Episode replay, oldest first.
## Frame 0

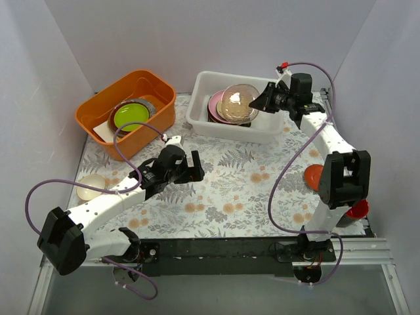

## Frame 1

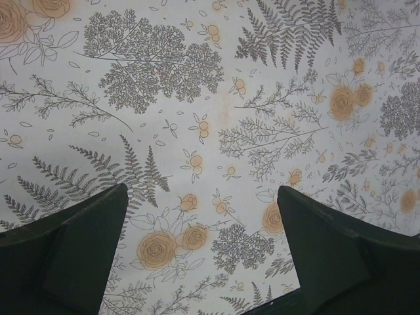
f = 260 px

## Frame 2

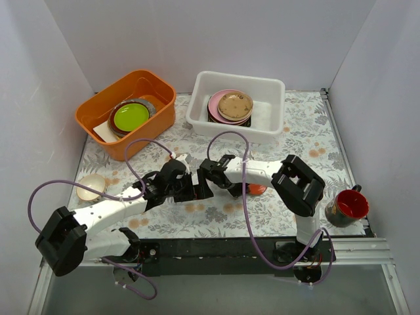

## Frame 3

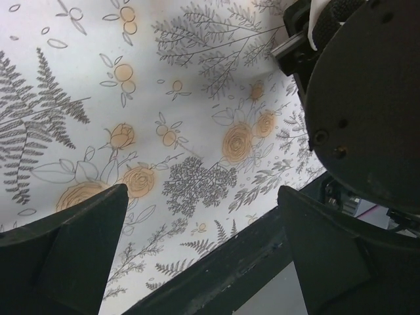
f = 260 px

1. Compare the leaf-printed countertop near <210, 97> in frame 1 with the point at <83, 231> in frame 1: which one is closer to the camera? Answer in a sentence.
The nearer to the camera, of the leaf-printed countertop near <210, 97> in frame 1 and the point at <83, 231> in frame 1, is the point at <83, 231> in frame 1.
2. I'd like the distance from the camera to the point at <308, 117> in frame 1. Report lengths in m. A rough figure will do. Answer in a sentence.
The range from the camera to the point at <308, 117> in frame 1 is 0.31 metres.
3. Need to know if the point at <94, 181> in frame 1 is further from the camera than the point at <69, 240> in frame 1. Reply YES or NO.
YES
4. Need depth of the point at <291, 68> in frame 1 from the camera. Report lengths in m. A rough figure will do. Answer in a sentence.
The point at <291, 68> in frame 1 is at a depth of 0.30 metres.
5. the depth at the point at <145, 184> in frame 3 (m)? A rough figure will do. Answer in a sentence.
From the lens, the point at <145, 184> in frame 3 is about 0.21 metres away.
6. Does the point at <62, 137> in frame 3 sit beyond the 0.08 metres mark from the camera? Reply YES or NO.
YES
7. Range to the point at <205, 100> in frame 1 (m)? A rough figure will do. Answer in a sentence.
The camera is separated from the point at <205, 100> in frame 1 by 0.26 metres.
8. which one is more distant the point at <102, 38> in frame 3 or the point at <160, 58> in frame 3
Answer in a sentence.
Ranking the point at <102, 38> in frame 3 and the point at <160, 58> in frame 3 by depth, the farther comes out as the point at <160, 58> in frame 3.
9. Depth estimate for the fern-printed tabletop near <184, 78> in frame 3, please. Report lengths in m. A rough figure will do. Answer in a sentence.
The camera is separated from the fern-printed tabletop near <184, 78> in frame 3 by 0.20 metres.
